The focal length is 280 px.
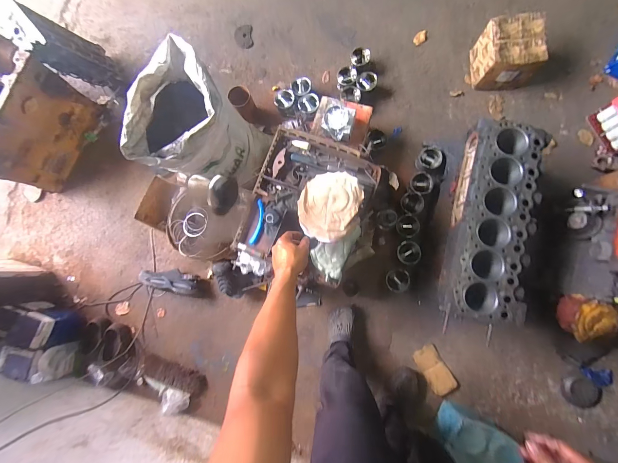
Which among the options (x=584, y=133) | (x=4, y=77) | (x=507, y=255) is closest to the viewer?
(x=507, y=255)

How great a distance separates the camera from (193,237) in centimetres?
105.5

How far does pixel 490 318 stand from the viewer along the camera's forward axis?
2.864 feet

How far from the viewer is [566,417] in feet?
3.58

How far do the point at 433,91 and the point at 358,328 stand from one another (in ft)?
3.74

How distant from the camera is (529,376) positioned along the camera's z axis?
1116 millimetres

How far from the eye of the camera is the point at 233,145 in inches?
40.65

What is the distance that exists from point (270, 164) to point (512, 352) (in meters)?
1.20

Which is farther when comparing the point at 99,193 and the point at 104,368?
the point at 99,193

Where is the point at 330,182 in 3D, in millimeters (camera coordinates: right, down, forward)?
(62, -141, 808)

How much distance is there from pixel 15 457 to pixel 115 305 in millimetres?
608

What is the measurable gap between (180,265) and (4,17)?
1.13 meters

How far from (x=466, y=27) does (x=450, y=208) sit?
3.101 ft

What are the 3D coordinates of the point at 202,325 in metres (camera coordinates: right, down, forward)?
(-0.489, 0.429, 1.285)

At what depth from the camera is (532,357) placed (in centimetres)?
112.0

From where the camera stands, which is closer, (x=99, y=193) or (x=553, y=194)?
(x=553, y=194)

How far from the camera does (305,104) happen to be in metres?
1.28

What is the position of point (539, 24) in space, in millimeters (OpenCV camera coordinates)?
(924, -830, 1123)

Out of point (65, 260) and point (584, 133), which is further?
point (65, 260)

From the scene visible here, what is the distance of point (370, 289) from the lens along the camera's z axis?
1.18 meters

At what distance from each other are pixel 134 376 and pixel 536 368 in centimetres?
169.2

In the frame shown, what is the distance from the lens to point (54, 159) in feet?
4.34

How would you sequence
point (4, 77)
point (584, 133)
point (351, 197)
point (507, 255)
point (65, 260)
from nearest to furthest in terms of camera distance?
point (351, 197) < point (507, 255) < point (4, 77) < point (584, 133) < point (65, 260)
